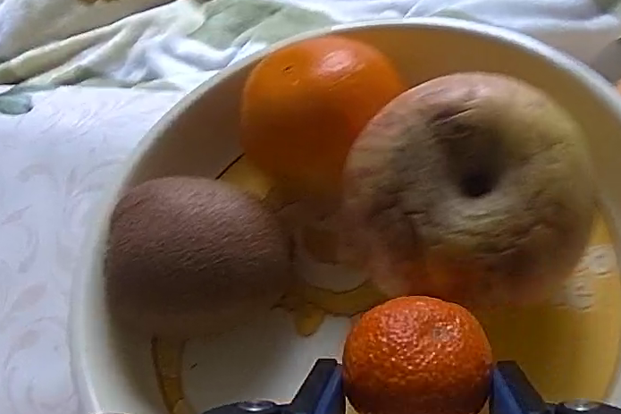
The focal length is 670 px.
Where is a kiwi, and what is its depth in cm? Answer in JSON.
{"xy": [197, 255], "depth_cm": 19.2}
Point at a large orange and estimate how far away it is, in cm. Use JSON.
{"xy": [311, 94], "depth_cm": 20.5}
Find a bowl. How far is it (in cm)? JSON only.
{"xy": [614, 336], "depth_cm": 19.7}
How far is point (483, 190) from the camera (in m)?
0.172
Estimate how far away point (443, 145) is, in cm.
17.0
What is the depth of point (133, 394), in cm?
19.3
